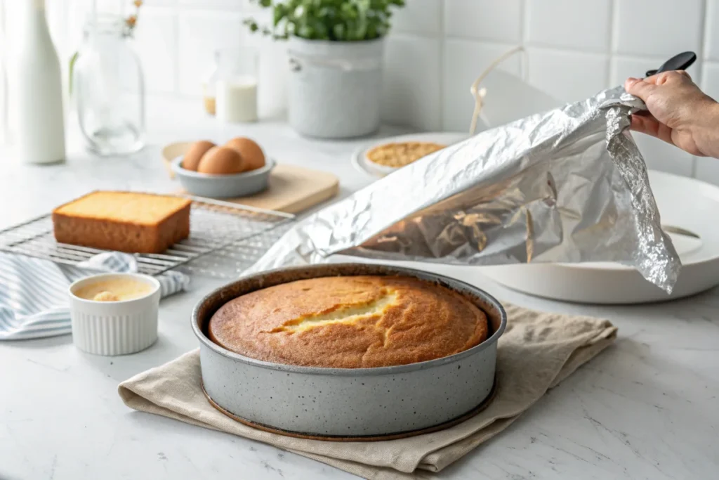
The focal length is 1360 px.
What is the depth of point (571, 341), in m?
1.24
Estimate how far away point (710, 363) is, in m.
1.24
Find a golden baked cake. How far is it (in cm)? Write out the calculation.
Pixel: (350, 323)
Opposite edges: (208, 327), (486, 321)
Span in pixels = √((486 - 208)² + (327 - 321)²) = 278 px
Physical span ≈ 23.8 cm
Distance = focal length · physical span / span in pixels = 1360 · 23.8 / 278 = 116.4 cm
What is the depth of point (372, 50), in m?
1.80
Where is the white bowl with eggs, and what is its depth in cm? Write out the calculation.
Pixel: (223, 169)
Opposite edges: (172, 169), (274, 166)
Span in pixels = √((274 - 172)² + (169 - 166)²) = 102 px
Physical span ≈ 11.9 cm
Distance = focal length · physical span / span in pixels = 1360 · 11.9 / 102 = 158.7 cm
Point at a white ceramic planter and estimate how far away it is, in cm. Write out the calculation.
Pixel: (335, 87)
Opposite edges: (329, 138), (340, 41)
Span in pixels = √((340 - 329)² + (138 - 41)²) = 98 px
Physical span ≈ 12.9 cm
Distance = focal length · physical span / span in pixels = 1360 · 12.9 / 98 = 179.0 cm
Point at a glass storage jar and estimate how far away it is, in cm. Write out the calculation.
Pixel: (110, 88)
Opposite edges: (102, 16), (116, 154)
Span in pixels = √((116 - 102)² + (154 - 16)²) = 139 px
Physical span ≈ 18.3 cm
Distance = focal length · physical span / span in pixels = 1360 · 18.3 / 139 = 179.1 cm
